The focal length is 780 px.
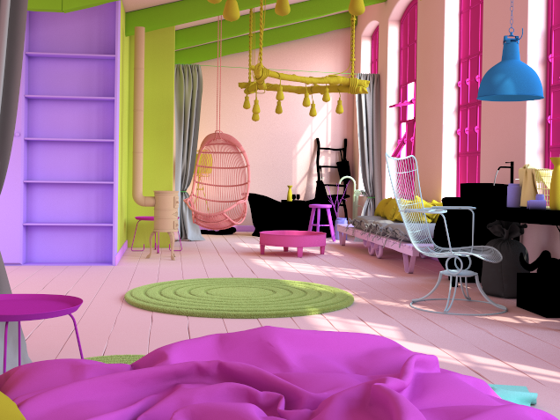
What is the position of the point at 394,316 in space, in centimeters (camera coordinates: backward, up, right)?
(-584, -79, 85)

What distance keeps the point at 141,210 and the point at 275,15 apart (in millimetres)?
3758

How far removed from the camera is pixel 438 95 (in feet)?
32.5

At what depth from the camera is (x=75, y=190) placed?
8829 mm

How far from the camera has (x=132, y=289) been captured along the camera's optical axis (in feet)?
22.0

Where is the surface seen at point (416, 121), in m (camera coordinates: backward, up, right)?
(-10.79, 1.23, 1.89)

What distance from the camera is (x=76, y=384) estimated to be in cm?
220

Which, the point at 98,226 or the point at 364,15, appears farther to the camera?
the point at 364,15

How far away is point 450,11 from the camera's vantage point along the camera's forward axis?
31.9 feet

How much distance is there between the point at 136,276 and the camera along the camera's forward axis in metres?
7.79

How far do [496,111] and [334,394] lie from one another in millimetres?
6461

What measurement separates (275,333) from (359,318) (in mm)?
3126

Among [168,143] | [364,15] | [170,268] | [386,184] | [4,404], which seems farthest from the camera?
[364,15]

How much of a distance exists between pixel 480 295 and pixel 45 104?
5.14 m

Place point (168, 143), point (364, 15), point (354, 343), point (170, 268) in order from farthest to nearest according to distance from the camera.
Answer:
point (364, 15), point (168, 143), point (170, 268), point (354, 343)

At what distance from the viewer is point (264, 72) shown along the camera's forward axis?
30.5 feet

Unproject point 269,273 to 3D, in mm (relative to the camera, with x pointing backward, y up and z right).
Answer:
(-8292, -669, -108)

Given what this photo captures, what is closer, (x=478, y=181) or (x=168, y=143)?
(x=478, y=181)

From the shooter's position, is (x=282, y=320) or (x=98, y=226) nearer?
(x=282, y=320)

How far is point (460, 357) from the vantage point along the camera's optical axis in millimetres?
4547

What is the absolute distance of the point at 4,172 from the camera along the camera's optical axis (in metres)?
4.15

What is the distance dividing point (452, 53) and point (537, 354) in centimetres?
584

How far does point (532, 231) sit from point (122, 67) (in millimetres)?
5146
